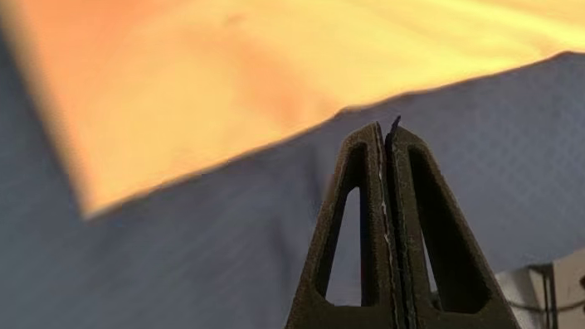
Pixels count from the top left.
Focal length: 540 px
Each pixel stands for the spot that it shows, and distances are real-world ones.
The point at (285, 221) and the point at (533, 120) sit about 0.119 m from each other.
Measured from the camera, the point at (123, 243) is 0.170 m away.
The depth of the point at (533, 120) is 0.226 m.
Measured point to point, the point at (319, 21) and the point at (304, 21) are 0.005 m apart.
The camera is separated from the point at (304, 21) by 0.168 m.
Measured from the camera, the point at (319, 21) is 0.169 m away.
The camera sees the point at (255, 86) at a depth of 0.163 m.
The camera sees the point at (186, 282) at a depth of 0.185 m.
